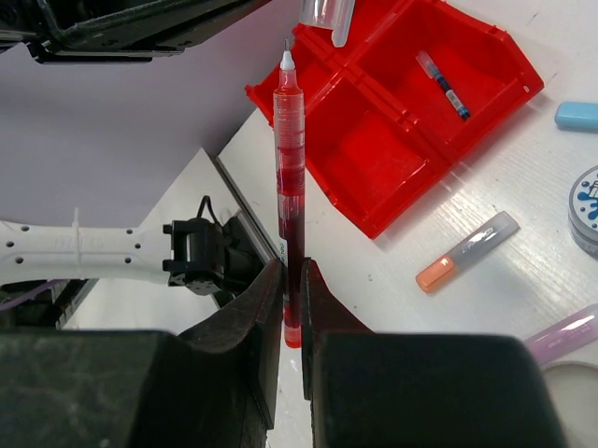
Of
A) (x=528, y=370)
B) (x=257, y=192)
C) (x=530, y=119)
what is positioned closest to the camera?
(x=528, y=370)

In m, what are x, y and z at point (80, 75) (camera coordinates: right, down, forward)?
(-0.337, -0.218, 0.539)

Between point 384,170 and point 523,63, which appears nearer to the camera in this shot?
point 523,63

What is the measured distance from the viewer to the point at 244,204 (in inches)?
24.21

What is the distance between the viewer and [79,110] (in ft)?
1.866

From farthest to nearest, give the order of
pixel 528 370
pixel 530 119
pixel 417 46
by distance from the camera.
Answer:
1. pixel 417 46
2. pixel 530 119
3. pixel 528 370

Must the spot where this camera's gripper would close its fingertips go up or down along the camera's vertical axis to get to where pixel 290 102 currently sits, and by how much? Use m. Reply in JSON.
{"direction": "up", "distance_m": 0.056}

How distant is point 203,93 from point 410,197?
0.431 metres

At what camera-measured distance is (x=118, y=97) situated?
586 mm

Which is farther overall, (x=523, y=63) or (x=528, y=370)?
(x=523, y=63)

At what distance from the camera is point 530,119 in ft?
1.286

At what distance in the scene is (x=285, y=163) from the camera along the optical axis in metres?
0.121

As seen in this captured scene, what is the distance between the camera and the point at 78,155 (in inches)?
24.09

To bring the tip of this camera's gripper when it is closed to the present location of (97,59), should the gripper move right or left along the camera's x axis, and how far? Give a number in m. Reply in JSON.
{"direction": "left", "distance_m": 0.070}

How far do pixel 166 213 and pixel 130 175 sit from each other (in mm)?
97

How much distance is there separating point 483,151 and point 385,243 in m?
0.153

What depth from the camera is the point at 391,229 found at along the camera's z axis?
45.1 centimetres

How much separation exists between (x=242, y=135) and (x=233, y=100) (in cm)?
7.5

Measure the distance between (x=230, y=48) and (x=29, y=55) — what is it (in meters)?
0.287

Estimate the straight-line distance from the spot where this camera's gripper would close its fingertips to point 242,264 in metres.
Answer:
0.382

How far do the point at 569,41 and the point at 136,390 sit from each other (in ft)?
1.678

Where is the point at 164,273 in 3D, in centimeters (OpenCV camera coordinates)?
(-16.6, 6.0, 42.6)

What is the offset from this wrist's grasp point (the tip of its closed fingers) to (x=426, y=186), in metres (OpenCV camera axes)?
(0.140, -0.059, 0.262)

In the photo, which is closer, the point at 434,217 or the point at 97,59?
the point at 97,59

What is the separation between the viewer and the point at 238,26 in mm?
604

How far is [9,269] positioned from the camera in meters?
0.363

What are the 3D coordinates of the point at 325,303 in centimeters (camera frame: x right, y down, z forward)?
(0.5, 2.2, 9.6)
